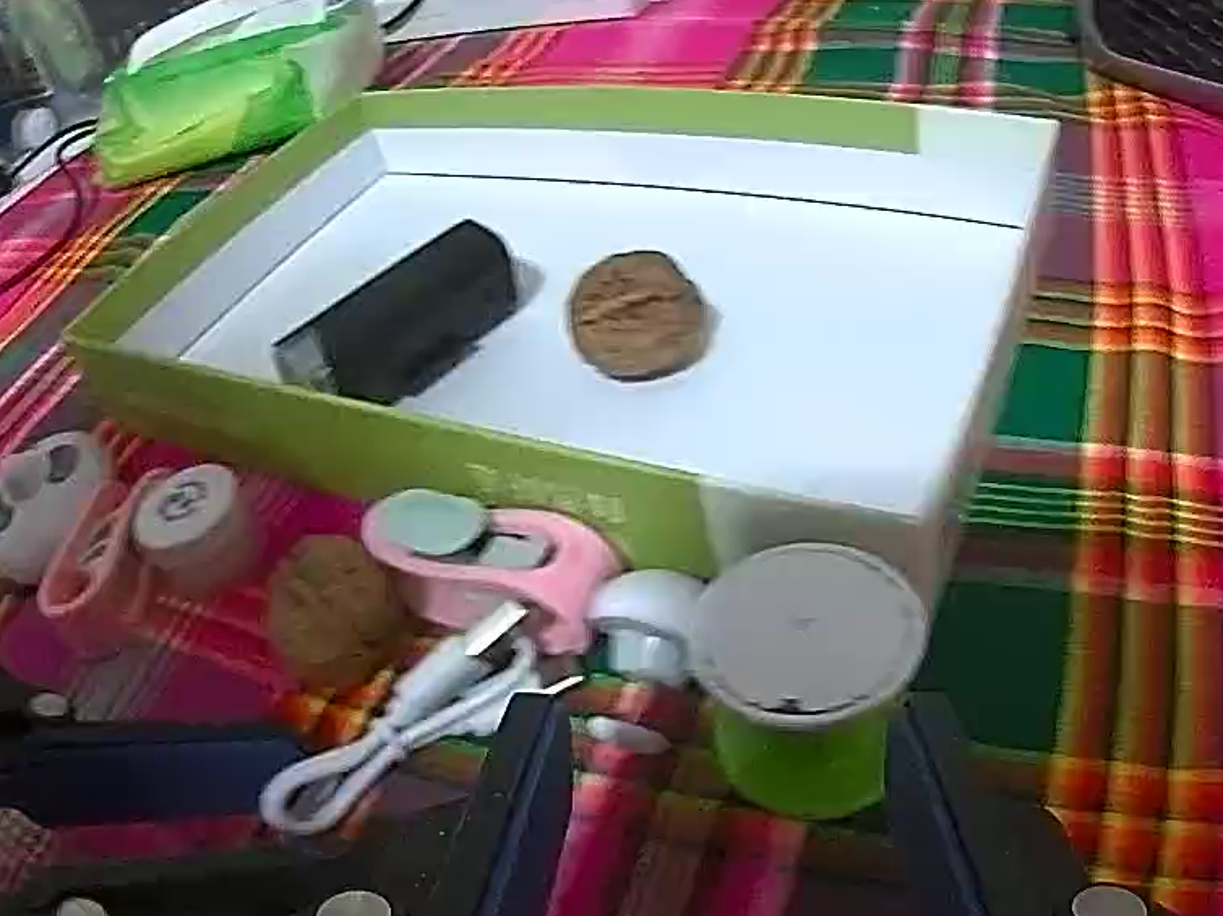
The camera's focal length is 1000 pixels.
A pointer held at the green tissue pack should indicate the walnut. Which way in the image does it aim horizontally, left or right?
right
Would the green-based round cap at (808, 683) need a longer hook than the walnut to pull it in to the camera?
no
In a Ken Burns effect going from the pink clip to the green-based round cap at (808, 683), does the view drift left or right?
right
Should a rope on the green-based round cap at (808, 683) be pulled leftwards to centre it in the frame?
yes
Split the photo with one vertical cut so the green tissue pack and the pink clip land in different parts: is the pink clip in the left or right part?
right
